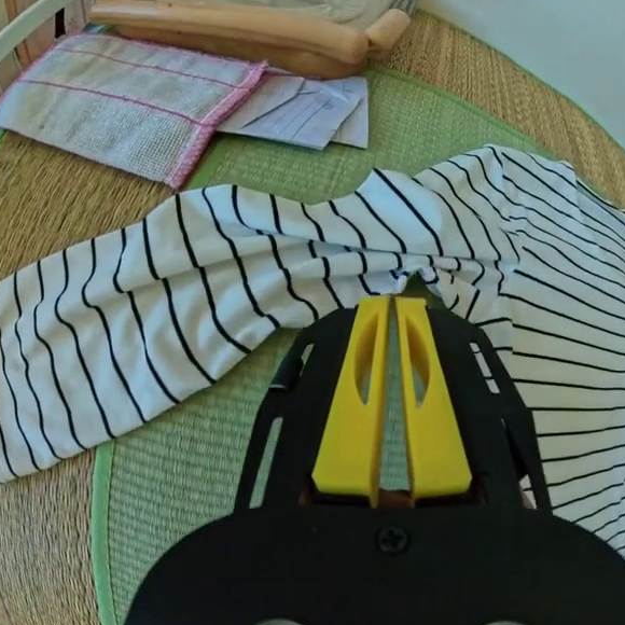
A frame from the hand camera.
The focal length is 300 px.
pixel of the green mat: (x=195, y=452)
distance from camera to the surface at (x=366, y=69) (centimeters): 37
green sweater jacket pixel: no green sweater jacket in view
